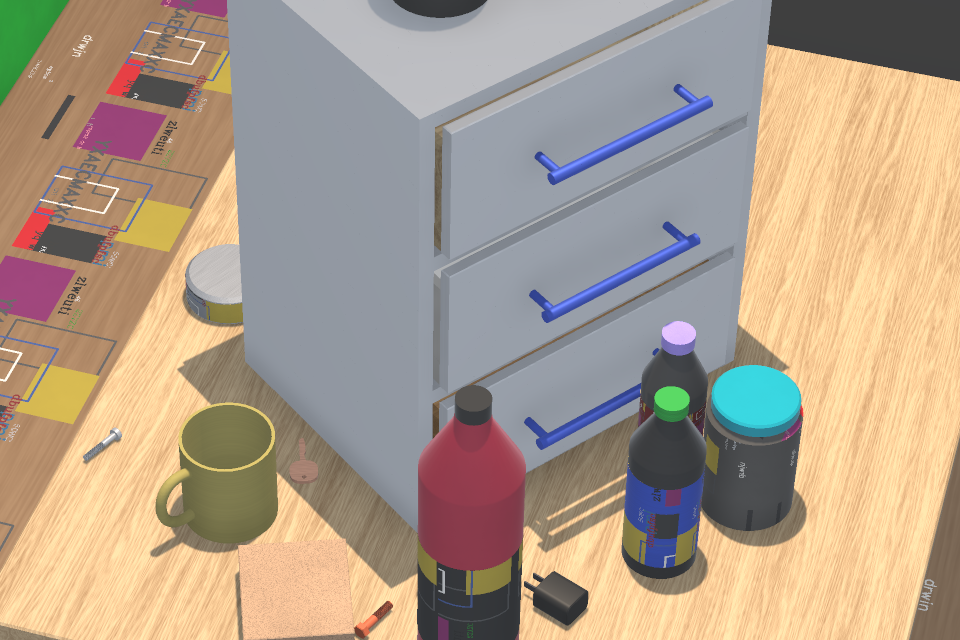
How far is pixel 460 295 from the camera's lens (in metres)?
2.51

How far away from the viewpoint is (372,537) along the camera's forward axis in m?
2.69

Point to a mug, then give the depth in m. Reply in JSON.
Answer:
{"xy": [224, 474], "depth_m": 2.619}

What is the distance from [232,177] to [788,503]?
705mm

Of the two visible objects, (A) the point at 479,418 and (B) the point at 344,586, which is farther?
(B) the point at 344,586

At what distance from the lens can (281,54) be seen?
8.245 ft

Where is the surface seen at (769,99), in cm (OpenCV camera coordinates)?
(30.5, -23.2, 315.1)

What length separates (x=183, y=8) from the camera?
14.089 ft

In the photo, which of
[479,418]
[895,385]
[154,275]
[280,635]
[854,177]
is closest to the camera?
[479,418]

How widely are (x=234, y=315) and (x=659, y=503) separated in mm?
510

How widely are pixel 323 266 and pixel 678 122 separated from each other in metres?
0.35

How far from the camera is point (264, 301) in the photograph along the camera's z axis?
108.47 inches

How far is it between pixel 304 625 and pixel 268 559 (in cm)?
8.3

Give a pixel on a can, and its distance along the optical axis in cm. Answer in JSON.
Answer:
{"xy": [216, 284], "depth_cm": 287.7}

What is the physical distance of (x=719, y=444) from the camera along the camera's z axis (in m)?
2.64

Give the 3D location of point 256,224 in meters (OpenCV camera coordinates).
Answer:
(-0.202, -0.086, 2.698)

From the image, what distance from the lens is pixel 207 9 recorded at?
4.29 meters

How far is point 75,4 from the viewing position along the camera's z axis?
4.30 metres

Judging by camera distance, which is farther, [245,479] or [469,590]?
[245,479]
